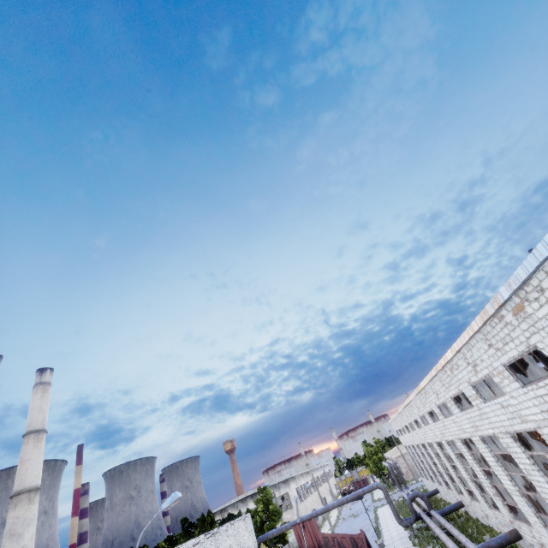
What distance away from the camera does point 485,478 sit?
20.1 m

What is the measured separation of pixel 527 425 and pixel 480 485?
669 inches

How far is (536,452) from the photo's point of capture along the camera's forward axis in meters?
12.9

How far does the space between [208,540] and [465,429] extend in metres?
24.3

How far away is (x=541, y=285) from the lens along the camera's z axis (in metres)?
8.44

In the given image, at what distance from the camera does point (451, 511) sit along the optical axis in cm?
2912

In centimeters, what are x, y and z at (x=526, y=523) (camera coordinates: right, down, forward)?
(1599, 1583, 1738)

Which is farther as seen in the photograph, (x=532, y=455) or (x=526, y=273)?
(x=532, y=455)

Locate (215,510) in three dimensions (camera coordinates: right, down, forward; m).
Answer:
(-11.51, 46.44, 53.75)

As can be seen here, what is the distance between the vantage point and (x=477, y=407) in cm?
1612

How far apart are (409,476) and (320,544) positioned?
173 feet

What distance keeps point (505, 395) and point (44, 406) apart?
48.9 m

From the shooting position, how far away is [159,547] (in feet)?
164

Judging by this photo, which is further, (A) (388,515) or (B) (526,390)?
(A) (388,515)

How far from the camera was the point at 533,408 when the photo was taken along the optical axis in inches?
451

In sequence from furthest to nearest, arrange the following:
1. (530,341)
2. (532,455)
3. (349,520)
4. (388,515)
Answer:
(349,520) > (388,515) > (532,455) > (530,341)

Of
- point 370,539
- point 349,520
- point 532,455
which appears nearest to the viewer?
point 532,455

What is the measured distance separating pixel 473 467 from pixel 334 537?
1414 centimetres

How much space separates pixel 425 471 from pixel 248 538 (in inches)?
1089

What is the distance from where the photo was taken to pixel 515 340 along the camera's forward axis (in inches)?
416

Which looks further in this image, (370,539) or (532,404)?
(370,539)

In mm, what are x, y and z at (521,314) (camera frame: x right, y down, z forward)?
(8785, 1441, 9711)

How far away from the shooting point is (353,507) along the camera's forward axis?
63.4 metres
